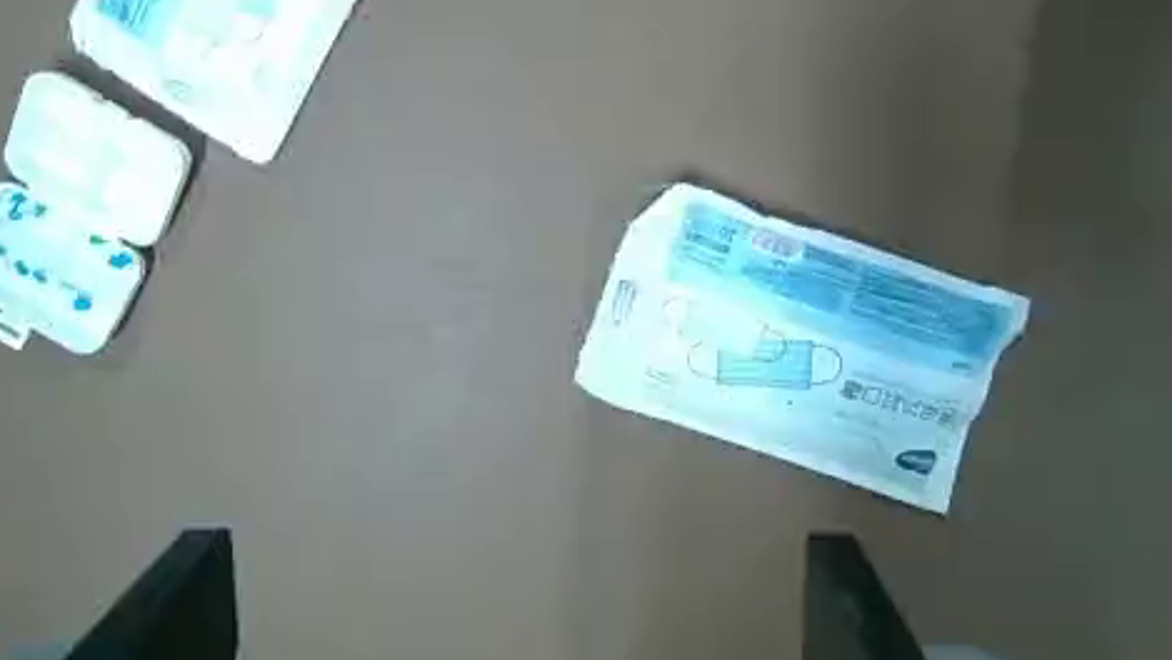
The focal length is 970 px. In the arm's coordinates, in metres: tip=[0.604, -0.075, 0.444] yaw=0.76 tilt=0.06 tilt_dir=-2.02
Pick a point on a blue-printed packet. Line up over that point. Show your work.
Blue-printed packet: at (803, 346)
Spot straight below the gripper: (619, 209)
Error right in the image ≈ 0.111 m
Error up in the image ≈ -0.081 m
Image right, in the arm's axes = (cos(yaw), sin(yaw)) = (cos(0.76), sin(0.76)) = (0.725, 0.689)
Image up, in the arm's axes = (-sin(yaw), cos(yaw)) = (-0.689, 0.725)
Move = error right · image right + error up · image up = 0.111 · (0.725, 0.689) + (-0.081) · (-0.689, 0.725) = (0.136, 0.018) m
Goal = tip + move = (0.604, -0.075) + (0.136, 0.018) = (0.740, -0.057) m
Distance to move = √(0.136² + 0.018²) = 0.137 m
Lined up before the move (within 0.02 m)? 0.137 ≥ 0.02, so no
